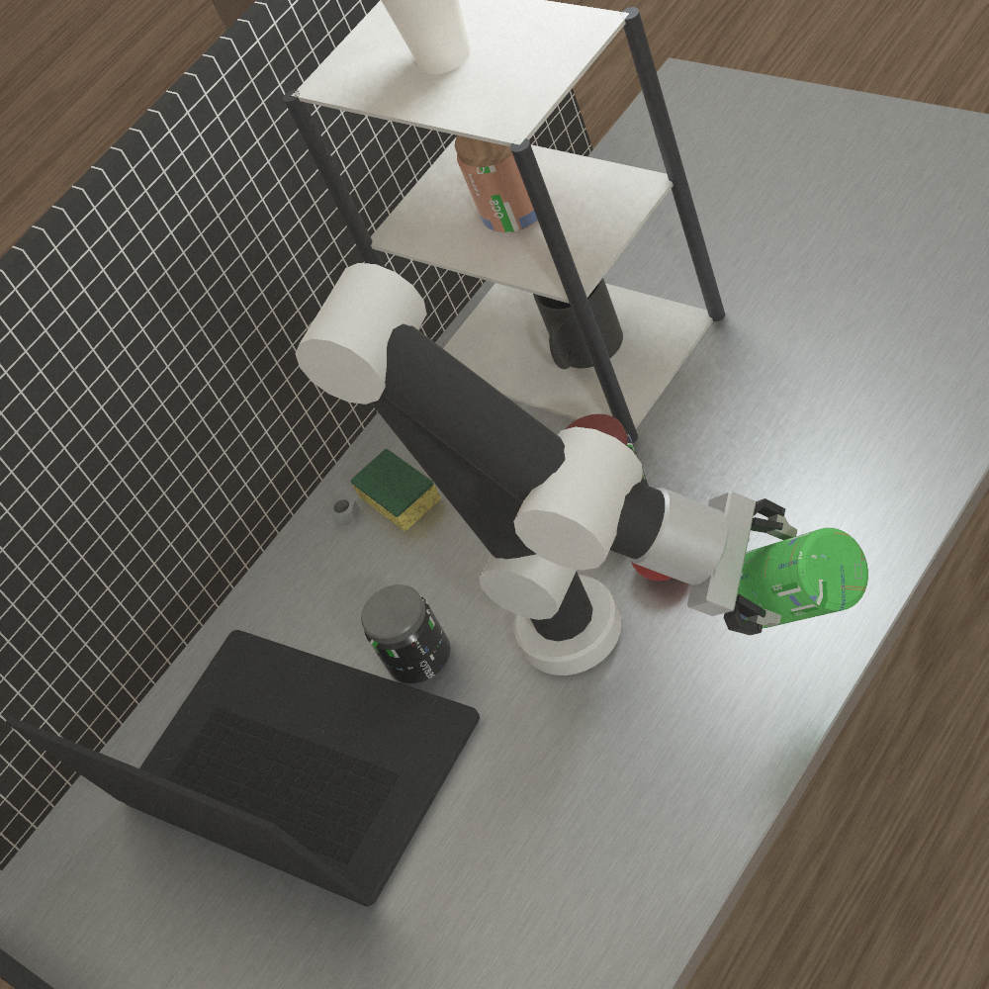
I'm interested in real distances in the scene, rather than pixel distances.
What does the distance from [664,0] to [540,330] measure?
2166 mm

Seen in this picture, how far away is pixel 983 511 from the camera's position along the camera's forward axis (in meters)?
2.831

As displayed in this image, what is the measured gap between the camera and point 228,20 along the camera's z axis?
410.7 centimetres

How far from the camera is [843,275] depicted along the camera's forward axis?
80.54 inches

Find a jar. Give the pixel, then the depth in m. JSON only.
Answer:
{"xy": [805, 575], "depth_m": 1.486}

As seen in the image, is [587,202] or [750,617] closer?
[750,617]

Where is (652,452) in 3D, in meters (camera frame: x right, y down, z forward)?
(0.187, -0.050, 1.961)

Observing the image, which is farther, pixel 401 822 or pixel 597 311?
pixel 597 311

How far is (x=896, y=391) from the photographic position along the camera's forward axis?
1.906 metres

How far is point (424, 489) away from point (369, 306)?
53.2 cm

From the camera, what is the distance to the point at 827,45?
3735mm

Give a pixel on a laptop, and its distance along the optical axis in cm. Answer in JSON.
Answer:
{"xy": [291, 764], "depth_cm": 182.2}

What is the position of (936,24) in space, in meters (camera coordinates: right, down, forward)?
(0.979, -1.043, 3.667)

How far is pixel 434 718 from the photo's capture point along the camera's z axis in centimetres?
180.3

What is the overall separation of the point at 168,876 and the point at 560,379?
0.763 meters

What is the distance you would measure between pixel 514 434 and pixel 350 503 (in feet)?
1.978

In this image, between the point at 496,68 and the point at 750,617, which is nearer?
the point at 750,617

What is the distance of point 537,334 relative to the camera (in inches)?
84.15

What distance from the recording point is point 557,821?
1.691m
